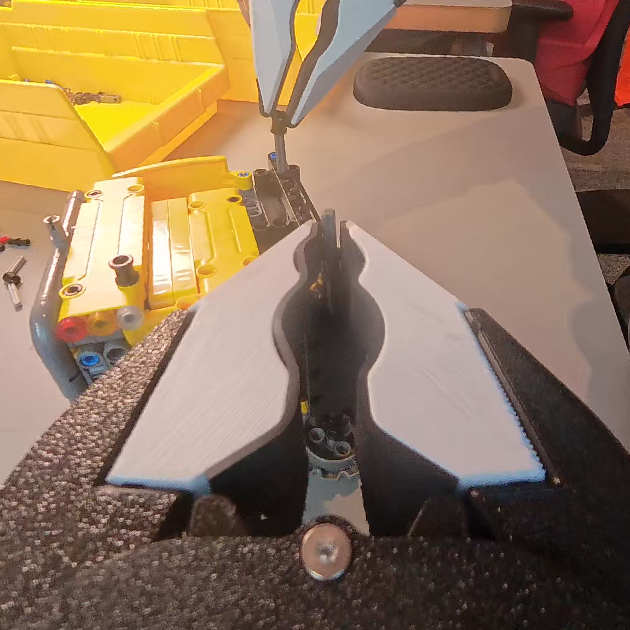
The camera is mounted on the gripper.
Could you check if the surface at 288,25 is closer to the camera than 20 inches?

yes

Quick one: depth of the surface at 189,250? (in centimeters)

16.5

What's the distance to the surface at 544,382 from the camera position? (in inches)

3.1

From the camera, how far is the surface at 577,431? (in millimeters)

71

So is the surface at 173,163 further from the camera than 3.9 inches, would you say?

yes

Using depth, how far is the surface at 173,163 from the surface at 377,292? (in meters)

0.147

